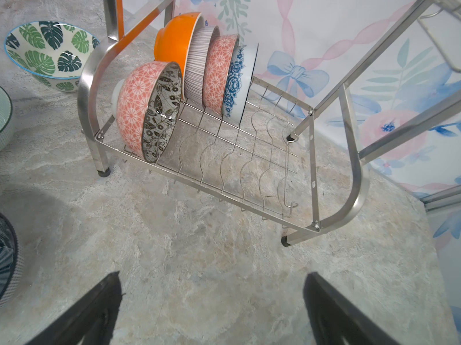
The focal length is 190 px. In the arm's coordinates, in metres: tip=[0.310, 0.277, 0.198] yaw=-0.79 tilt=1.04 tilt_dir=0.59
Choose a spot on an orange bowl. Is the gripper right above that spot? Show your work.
Orange bowl: at (173, 38)
Where the gripper would land: (165, 293)
Offset right in the image ~ -0.039 m (as if seen from straight overhead; perspective puts the point's pixel right of the landing spot)
Offset up in the image ~ 0.273 m
Image right, in the arm's axes = (cos(yaw), sin(yaw)) = (cos(-0.79), sin(-0.79)) = (0.704, -0.710)
Image up, in the arm's axes = (-sin(yaw), cos(yaw)) = (0.710, 0.704)
Move = offset right * image right + offset up * image up = -0.039 * (0.704, -0.710) + 0.273 * (0.710, 0.704) = (0.166, 0.220) m
Target = tip + move = (0.310, 0.277) + (0.166, 0.220) = (0.476, 0.497) m
Distance to move = sqrt(0.166**2 + 0.220**2) = 0.276 m
Lined up (within 0.02 m)? 0.276 >= 0.02, so no
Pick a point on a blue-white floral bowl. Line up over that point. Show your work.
Blue-white floral bowl: at (244, 55)
Where the gripper would land: (165, 293)
Offset right in the image ~ 0.058 m
Offset up in the image ~ 0.265 m
Image right, in the arm's axes = (cos(yaw), sin(yaw)) = (cos(-0.79), sin(-0.79)) = (0.704, -0.710)
Image up, in the arm's axes = (-sin(yaw), cos(yaw)) = (0.710, 0.704)
Move = offset right * image right + offset up * image up = 0.058 * (0.704, -0.710) + 0.265 * (0.710, 0.704) = (0.229, 0.145) m
Target = tip + move = (0.310, 0.277) + (0.229, 0.145) = (0.539, 0.422) m
Distance to move = sqrt(0.229**2 + 0.145**2) = 0.271 m
Already lined up (within 0.02 m)? 0.271 >= 0.02, so no
